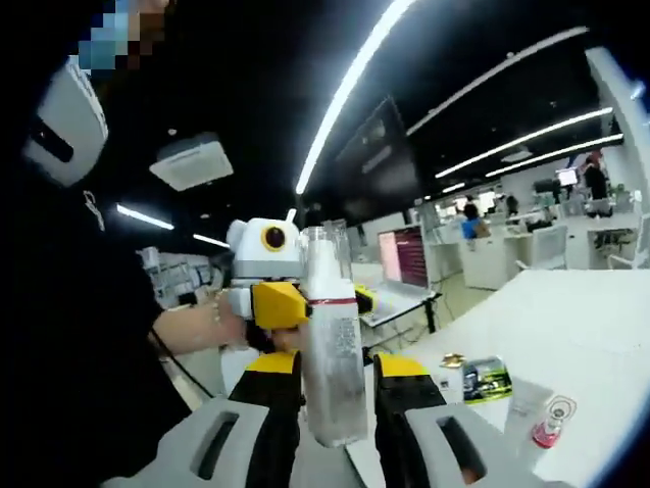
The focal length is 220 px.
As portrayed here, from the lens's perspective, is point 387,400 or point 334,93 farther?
point 334,93

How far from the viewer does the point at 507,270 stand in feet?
6.211

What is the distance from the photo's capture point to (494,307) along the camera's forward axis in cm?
60.8

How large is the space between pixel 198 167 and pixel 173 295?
141.66 inches

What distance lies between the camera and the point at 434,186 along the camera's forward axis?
5382 mm

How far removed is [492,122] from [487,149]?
1335 millimetres

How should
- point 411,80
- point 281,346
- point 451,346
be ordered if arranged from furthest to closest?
point 411,80
point 451,346
point 281,346

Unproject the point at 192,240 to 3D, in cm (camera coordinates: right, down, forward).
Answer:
(-349.6, -13.2, 489.4)

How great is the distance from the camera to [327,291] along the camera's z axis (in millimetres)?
98

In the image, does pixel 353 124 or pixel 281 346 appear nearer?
pixel 281 346

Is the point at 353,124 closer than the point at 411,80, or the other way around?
the point at 411,80

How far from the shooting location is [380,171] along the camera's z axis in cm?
68.7

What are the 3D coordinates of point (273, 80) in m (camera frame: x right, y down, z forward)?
(-0.532, -1.640, 1.646)

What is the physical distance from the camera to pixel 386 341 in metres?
2.093

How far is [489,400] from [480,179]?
6446 millimetres

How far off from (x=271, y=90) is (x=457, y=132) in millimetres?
3390

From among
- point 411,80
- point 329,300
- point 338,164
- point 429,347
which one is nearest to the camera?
point 329,300

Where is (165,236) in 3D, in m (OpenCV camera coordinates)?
(-4.164, -0.254, 4.492)

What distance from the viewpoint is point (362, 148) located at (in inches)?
30.00

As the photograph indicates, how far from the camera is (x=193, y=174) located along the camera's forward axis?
2.376m

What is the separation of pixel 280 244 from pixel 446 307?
278.1cm

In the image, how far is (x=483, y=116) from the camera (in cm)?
249.4

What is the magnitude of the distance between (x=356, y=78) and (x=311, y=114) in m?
0.971
